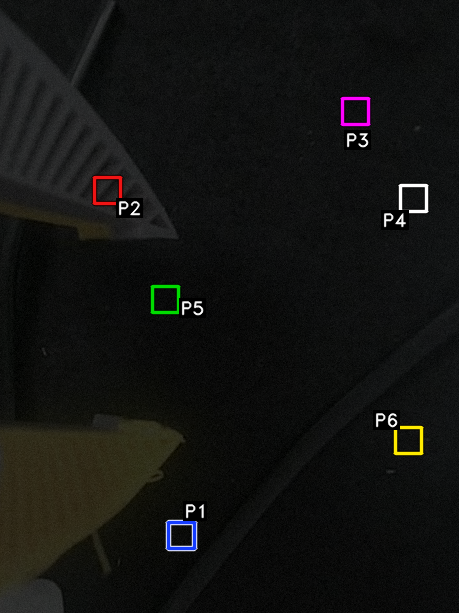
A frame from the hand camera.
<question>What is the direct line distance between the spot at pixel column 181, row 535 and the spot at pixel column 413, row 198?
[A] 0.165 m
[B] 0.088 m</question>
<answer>B</answer>
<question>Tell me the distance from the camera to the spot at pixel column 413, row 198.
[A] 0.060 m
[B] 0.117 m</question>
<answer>B</answer>
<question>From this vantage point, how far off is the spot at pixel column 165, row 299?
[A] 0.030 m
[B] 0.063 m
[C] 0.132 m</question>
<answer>C</answer>
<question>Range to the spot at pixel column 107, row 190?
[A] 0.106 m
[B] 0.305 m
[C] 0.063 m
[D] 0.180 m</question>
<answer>A</answer>
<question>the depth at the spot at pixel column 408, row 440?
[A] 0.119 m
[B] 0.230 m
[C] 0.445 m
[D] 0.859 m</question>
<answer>A</answer>
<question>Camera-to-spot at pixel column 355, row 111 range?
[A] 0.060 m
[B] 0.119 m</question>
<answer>B</answer>
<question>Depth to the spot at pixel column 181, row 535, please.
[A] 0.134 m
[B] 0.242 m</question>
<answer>A</answer>
